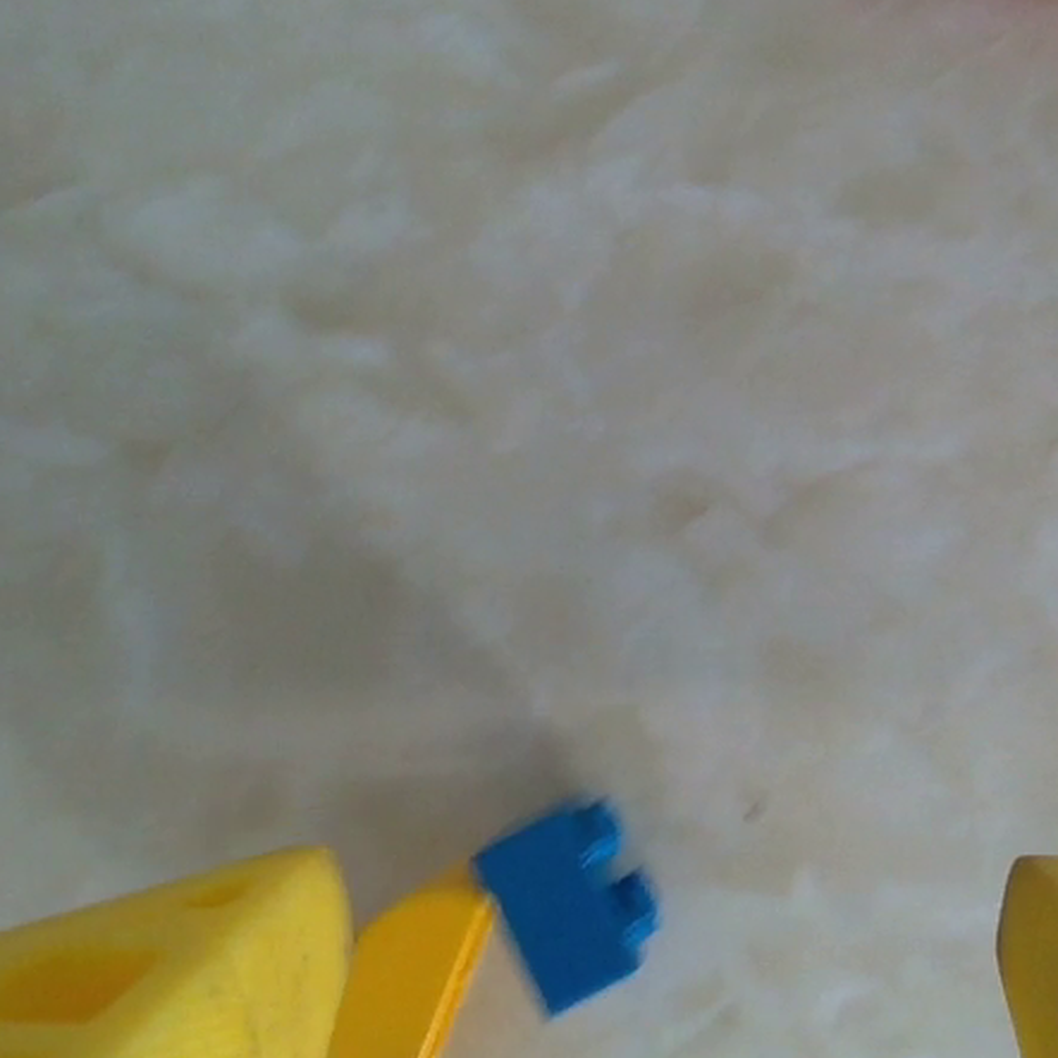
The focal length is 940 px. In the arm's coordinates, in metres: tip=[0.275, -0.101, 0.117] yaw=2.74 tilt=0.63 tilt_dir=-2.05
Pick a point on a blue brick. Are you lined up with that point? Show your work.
Blue brick: at (569, 906)
Where the gripper would land if lowered vertically: (646, 803)
Offset right in the image ≈ -0.014 m
Offset up in the image ≈ -0.015 m
Image right, in the arm's axes = (cos(yaw), sin(yaw)) = (cos(2.74), sin(2.74)) = (-0.920, 0.391)
Image up, in the arm's axes = (-sin(yaw), cos(yaw)) = (-0.391, -0.920)
Move = offset right · image right + offset up · image up = -0.014 · (-0.920, 0.391) + (-0.015) · (-0.391, -0.920) = (0.019, 0.008) m
New position = tip + move = (0.275, -0.101) + (0.019, 0.008) = (0.294, -0.093) m
Distance to move = √(0.019² + 0.008²) = 0.021 m
Lined up (within 0.02 m)? 0.021 ≥ 0.02, so no
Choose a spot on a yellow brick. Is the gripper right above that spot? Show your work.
Yellow brick: at (409, 1009)
Where the gripper would land if lowered vertically: (646, 803)
Offset right in the image ≈ -0.042 m
Offset up in the image ≈ -0.032 m
Image right, in the arm's axes = (cos(yaw), sin(yaw)) = (cos(2.74), sin(2.74)) = (-0.920, 0.391)
Image up, in the arm's axes = (-sin(yaw), cos(yaw)) = (-0.391, -0.920)
Move = offset right · image right + offset up · image up = -0.042 · (-0.920, 0.391) + (-0.032) · (-0.391, -0.920) = (0.051, 0.013) m
New position = tip + move = (0.275, -0.101) + (0.051, 0.013) = (0.326, -0.088) m
Distance to move = √(0.051² + 0.013²) = 0.053 m
Lined up (within 0.02 m)? 0.053 ≥ 0.02, so no
